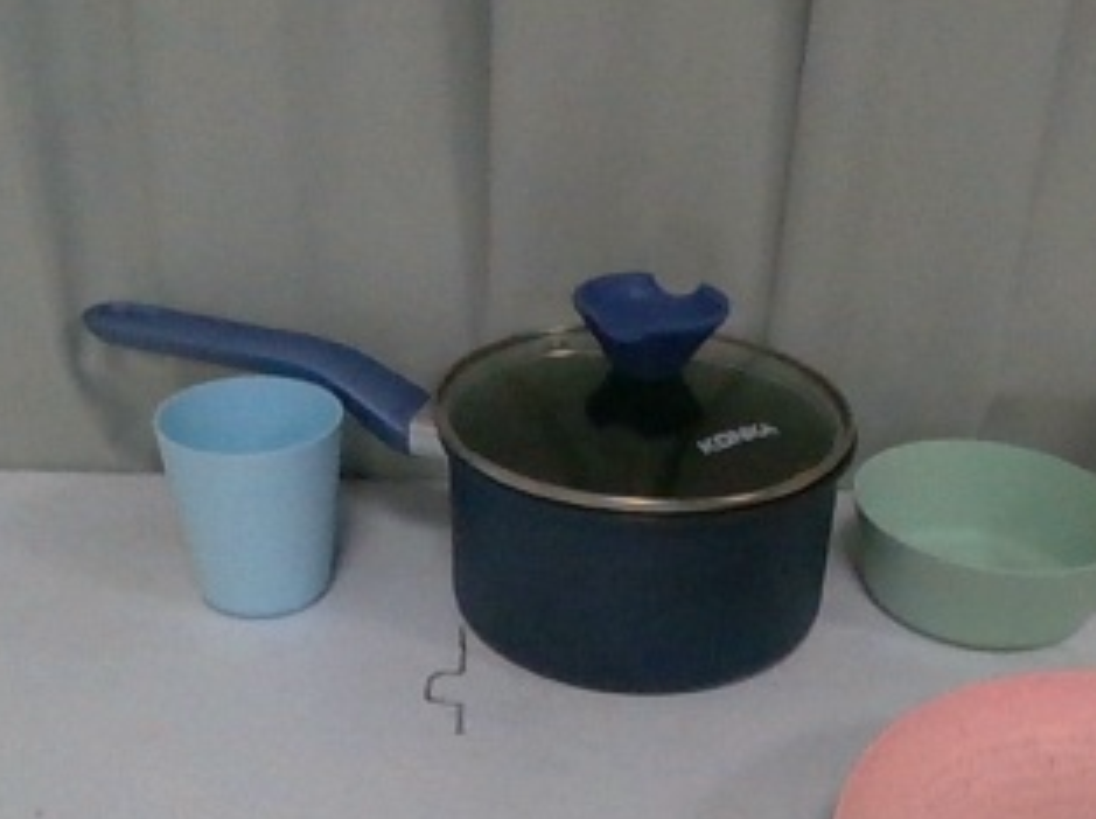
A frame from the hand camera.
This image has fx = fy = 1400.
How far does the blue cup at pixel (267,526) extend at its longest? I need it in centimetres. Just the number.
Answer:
10.3
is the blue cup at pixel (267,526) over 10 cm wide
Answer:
Nope.
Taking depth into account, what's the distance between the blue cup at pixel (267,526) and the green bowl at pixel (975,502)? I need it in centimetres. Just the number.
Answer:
32.5
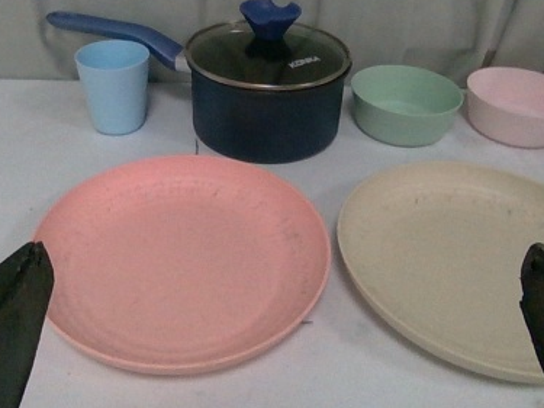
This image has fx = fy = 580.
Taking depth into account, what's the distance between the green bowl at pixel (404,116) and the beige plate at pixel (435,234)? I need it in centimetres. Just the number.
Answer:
14.3
